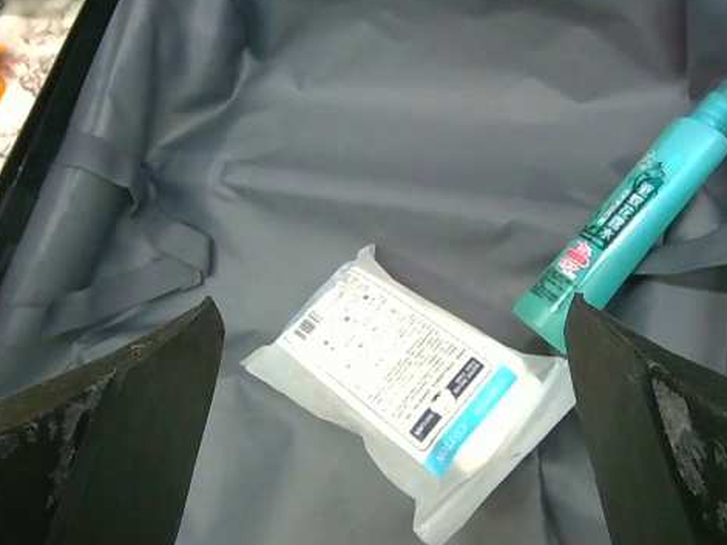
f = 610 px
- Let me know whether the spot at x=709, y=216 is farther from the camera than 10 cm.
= yes
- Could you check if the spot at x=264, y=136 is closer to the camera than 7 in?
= no
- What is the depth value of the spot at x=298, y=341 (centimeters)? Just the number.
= 33.6
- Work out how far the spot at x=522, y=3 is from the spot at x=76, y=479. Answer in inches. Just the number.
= 13.3
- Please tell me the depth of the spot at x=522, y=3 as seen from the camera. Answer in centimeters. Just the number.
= 33.9
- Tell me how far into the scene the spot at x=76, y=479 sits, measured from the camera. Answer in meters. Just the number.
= 0.093
